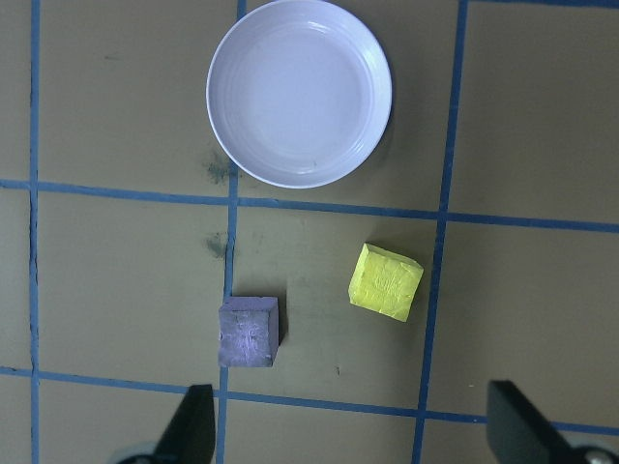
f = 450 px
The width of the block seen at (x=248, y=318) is 6.4cm.
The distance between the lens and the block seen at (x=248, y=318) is 47.6cm.
